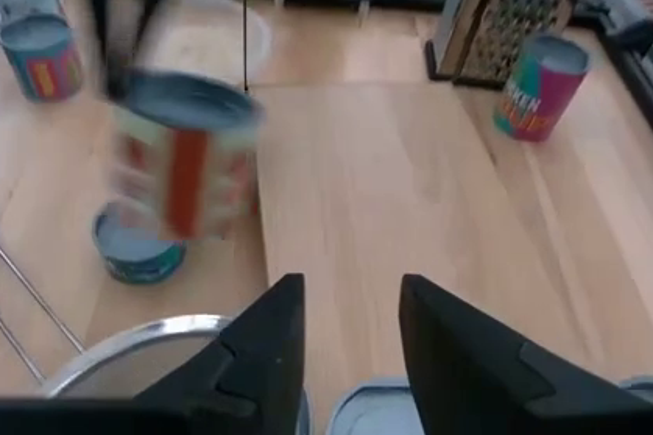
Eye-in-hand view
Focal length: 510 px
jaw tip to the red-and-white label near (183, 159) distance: 12.7 centimetres.
